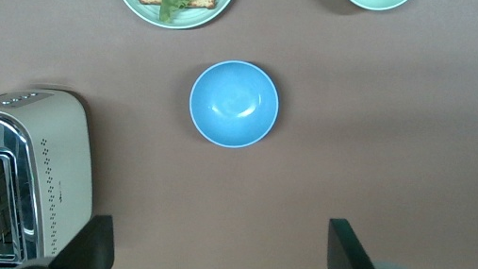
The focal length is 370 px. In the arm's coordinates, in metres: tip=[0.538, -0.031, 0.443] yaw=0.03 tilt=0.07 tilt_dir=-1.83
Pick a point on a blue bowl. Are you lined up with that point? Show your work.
Blue bowl: pixel (234, 100)
Spot straight below the gripper: (243, 97)
Gap right in the image ≈ -0.015 m
Gap up in the image ≈ -0.006 m
Image right, in the arm's axes = (cos(yaw), sin(yaw)) = (cos(0.03), sin(0.03)) = (1.000, 0.030)
Image up, in the arm's axes = (-sin(yaw), cos(yaw)) = (-0.030, 1.000)
Move = gap right × image right + gap up × image up = -0.015 × (1.000, 0.030) + (-0.006) × (-0.030, 1.000) = (-0.015, -0.006) m
New position = tip + move = (0.538, -0.031) + (-0.015, -0.006) = (0.523, -0.037) m
Distance to move = √((-0.015)² + (-0.006)²) = 0.016 m
Lined up (within 0.02 m)? 0.016 < 0.02, so yes
